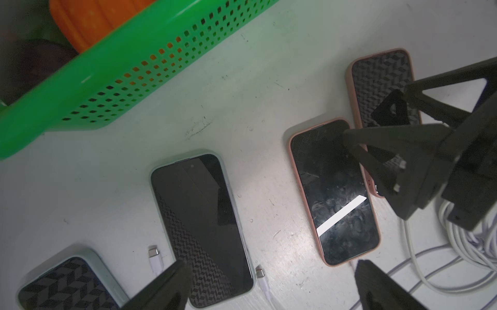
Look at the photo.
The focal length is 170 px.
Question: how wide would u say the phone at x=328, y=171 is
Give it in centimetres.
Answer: about 7.3cm

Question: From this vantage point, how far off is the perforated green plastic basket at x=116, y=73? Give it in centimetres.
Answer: about 10.8cm

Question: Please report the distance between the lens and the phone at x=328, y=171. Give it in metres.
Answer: about 0.194m

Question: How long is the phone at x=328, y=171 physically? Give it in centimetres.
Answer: about 14.7cm

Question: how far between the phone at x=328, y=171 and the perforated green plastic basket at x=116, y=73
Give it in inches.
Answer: about 7.8in

